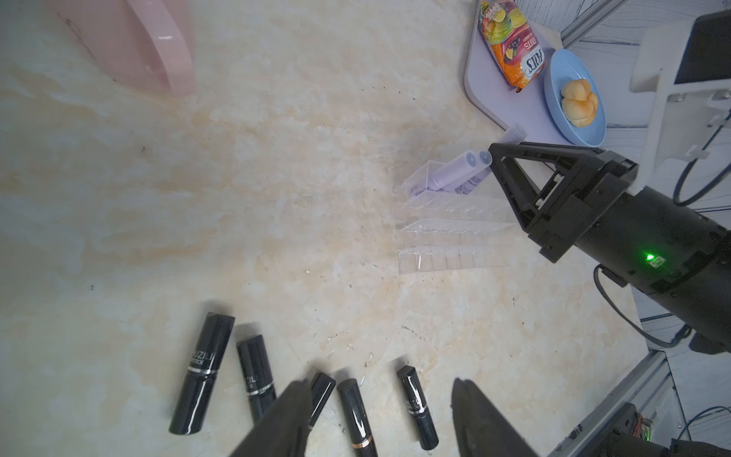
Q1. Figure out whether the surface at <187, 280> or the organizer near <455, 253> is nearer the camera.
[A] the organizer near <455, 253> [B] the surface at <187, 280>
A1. B

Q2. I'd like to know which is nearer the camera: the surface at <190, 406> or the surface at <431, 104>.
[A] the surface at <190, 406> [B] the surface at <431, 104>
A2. A

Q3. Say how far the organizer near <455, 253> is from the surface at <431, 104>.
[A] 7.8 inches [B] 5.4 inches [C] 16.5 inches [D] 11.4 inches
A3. A

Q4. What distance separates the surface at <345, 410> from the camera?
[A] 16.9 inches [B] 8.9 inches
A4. B

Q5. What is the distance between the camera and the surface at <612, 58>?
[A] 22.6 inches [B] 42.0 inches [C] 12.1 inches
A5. A

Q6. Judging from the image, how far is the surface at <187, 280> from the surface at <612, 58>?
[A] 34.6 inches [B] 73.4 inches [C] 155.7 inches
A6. A

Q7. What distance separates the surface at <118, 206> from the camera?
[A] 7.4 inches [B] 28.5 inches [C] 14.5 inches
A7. A

